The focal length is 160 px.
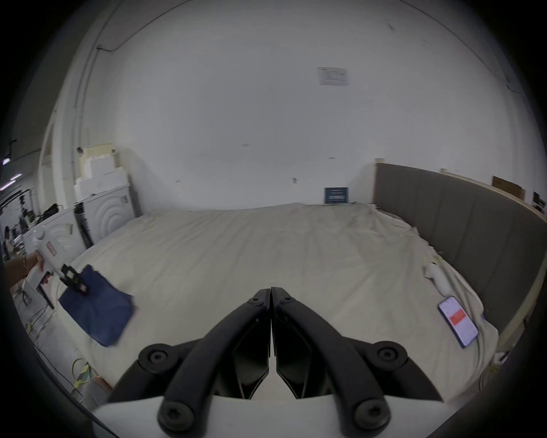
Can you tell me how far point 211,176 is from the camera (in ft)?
3.873

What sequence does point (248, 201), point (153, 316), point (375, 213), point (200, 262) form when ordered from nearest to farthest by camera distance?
point (153, 316), point (200, 262), point (375, 213), point (248, 201)

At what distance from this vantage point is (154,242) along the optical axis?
27.64 inches

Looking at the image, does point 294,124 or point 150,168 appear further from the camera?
point 150,168

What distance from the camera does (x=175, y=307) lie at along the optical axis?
0.350 m

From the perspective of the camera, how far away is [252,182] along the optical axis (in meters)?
1.169

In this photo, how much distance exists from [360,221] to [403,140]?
862mm

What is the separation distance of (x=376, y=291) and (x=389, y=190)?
679mm

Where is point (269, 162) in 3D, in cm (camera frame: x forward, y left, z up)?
(110.5, 3.0, 40.1)

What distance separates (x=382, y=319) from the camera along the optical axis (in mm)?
271

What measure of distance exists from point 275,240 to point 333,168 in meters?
0.727

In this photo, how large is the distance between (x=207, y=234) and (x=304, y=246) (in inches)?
18.89

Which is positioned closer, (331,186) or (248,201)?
(331,186)

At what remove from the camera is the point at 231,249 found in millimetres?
624

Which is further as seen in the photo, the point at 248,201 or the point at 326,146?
the point at 248,201

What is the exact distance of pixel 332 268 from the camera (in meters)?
0.471

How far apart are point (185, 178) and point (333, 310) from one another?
4.497ft

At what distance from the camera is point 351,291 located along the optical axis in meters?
0.372

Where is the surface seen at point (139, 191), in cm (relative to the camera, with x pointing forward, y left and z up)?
(130.2, 140.0, 29.3)

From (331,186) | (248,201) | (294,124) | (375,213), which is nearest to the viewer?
(375,213)

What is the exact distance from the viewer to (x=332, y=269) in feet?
1.523

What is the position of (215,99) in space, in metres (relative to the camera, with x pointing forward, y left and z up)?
(0.954, 0.438, 0.906)

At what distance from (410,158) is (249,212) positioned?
1351 millimetres
